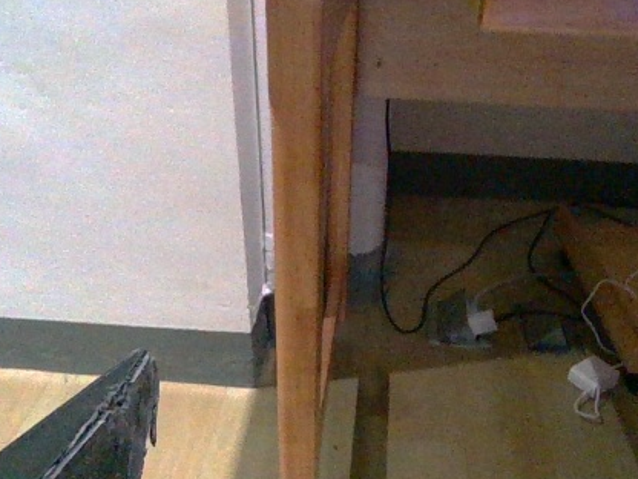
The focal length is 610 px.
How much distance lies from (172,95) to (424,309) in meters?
0.673

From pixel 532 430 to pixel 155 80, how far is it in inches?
29.63

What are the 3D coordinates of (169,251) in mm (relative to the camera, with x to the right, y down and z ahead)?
(-210, 17, 872)

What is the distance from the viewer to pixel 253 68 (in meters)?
0.771

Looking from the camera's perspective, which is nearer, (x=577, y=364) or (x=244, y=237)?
(x=244, y=237)

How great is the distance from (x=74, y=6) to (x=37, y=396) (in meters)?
0.640

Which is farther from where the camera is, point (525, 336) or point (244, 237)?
point (525, 336)

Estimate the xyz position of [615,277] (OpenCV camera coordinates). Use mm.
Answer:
(561, 71, 1128)

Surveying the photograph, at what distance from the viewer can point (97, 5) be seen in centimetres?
71.7

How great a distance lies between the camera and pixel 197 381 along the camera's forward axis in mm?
984

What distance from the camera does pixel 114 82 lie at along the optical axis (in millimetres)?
762

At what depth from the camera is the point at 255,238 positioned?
34.84 inches

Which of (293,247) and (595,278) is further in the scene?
(595,278)

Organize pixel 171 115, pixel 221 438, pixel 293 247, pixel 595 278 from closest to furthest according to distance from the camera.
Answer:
pixel 293 247 < pixel 171 115 < pixel 221 438 < pixel 595 278

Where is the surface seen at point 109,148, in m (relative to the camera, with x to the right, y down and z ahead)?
(-0.271, -0.118, 0.808)

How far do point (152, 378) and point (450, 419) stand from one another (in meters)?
0.934

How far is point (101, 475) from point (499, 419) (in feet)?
3.188

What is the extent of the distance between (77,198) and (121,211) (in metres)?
0.062

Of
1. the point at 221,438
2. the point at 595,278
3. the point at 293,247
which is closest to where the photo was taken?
the point at 293,247

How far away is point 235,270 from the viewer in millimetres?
875

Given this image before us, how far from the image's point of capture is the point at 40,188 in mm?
846

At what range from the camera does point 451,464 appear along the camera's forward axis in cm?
88.9

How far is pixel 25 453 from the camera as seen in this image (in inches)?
2.98
